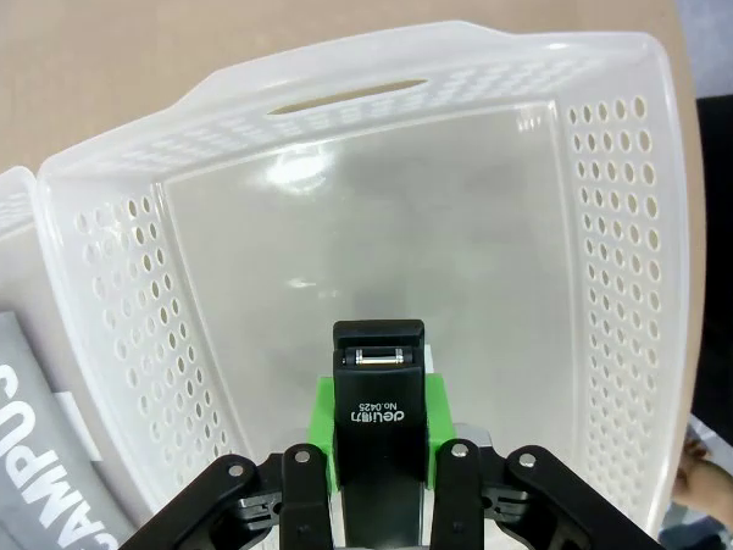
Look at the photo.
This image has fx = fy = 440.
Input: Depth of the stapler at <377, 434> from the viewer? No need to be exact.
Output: 12 cm
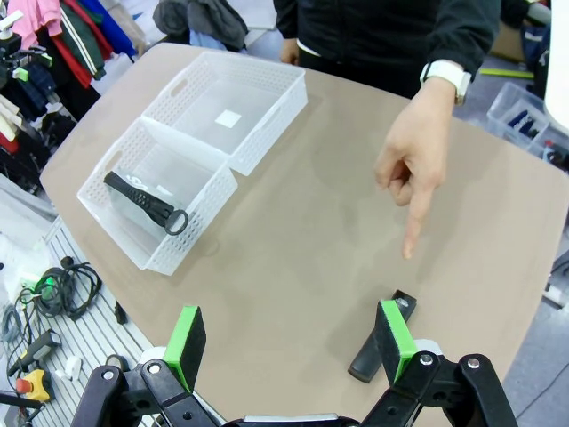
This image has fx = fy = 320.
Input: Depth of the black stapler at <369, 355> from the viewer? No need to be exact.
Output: 36 cm
